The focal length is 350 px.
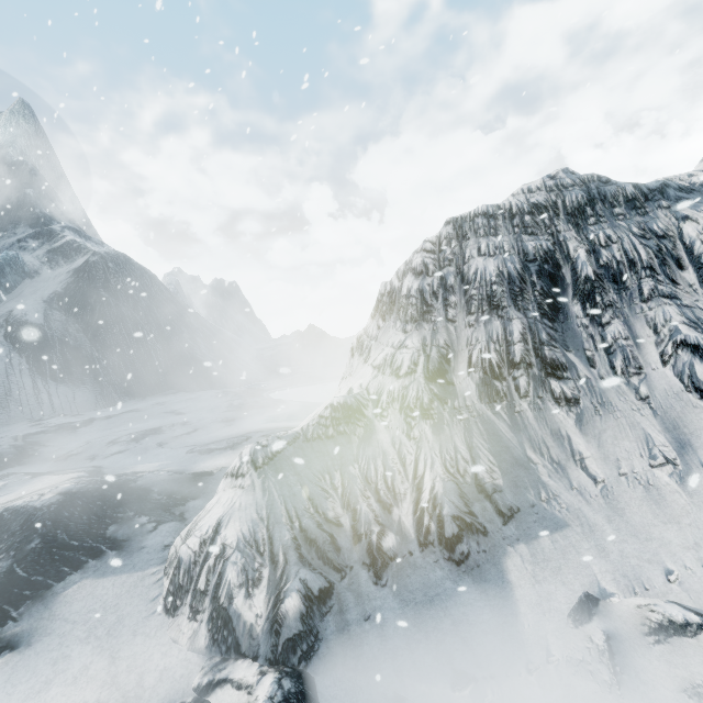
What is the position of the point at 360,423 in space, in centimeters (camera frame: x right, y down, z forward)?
(14, 106, 516)

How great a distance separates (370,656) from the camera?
2.75 meters

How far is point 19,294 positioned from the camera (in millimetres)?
21812

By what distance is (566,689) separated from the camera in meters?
2.42

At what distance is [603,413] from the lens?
457cm

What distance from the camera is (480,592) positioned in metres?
3.17

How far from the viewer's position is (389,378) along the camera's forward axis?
5.71m

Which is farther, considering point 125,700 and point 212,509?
point 212,509

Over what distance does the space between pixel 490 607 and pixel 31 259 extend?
3440 cm

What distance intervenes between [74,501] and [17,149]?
51144 mm

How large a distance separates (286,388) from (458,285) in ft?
48.9

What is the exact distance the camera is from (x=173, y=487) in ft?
19.1

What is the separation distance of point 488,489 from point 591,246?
4.73 m

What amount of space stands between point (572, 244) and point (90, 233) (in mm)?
51689

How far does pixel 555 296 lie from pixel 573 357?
1226 millimetres

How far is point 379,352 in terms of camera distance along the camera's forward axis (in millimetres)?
6625

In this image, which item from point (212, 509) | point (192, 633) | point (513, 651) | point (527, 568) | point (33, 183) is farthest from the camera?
point (33, 183)

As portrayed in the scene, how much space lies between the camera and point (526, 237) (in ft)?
21.3

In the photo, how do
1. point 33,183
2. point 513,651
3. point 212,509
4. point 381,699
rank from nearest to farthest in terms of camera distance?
point 381,699
point 513,651
point 212,509
point 33,183

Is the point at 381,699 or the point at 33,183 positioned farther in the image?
the point at 33,183

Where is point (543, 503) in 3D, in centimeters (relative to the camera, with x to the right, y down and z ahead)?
(209, 166, 384)

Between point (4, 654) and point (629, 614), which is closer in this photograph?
point (629, 614)

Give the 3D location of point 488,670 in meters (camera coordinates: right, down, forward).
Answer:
(1.01, 2.36, 2.60)
